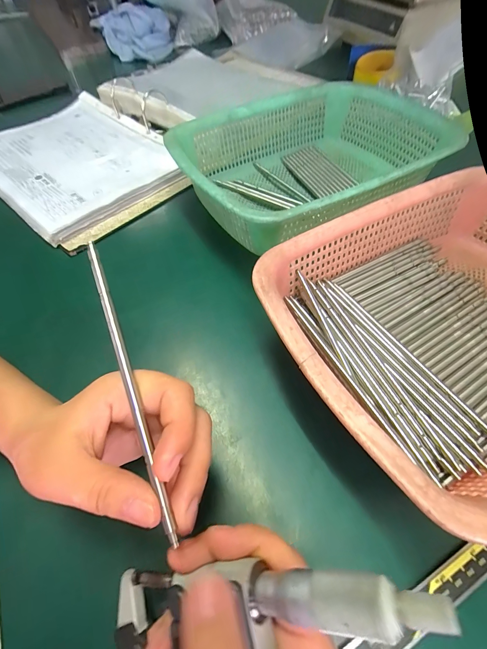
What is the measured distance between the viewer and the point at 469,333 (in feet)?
0.847

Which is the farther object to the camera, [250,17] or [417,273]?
[250,17]

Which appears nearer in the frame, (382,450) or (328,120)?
(382,450)

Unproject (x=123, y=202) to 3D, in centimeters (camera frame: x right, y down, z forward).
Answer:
(-15.3, -15.7, 39.1)

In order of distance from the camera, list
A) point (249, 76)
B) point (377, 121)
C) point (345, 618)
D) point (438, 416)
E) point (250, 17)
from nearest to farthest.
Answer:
point (345, 618) → point (438, 416) → point (377, 121) → point (249, 76) → point (250, 17)

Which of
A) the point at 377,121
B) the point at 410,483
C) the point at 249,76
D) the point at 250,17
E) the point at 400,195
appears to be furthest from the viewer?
the point at 250,17

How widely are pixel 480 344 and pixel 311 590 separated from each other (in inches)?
9.16

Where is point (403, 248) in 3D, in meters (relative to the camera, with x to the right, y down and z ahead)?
(0.163, -0.077, 0.310)

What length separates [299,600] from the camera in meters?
0.113

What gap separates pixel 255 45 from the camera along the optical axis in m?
0.683

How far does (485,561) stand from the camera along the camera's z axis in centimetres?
18.2

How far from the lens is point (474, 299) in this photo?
11.08 inches

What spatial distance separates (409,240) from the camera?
31.5cm

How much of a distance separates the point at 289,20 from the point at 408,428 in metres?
0.954

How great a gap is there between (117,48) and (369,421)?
0.956 m

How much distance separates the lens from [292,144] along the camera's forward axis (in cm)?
44.4

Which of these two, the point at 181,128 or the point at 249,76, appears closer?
the point at 181,128

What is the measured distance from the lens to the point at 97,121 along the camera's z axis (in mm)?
502

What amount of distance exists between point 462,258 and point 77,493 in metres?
0.384

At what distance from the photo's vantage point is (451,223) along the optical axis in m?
0.324

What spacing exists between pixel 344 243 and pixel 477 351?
5.47 inches

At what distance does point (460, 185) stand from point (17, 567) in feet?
1.554

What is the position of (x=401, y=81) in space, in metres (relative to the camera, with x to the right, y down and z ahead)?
(0.254, -0.390, 0.491)
